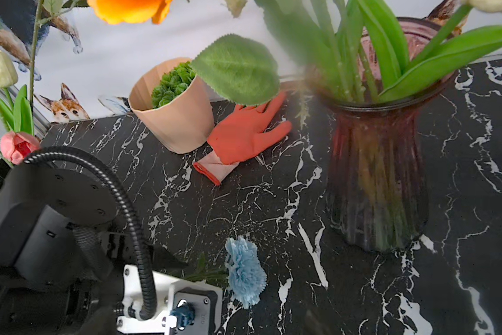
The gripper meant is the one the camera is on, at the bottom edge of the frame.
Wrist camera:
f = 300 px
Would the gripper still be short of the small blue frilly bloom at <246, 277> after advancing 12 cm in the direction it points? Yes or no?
yes
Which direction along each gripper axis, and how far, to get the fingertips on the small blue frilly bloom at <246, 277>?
4 cm to the right, 17 cm down, 18 cm forward
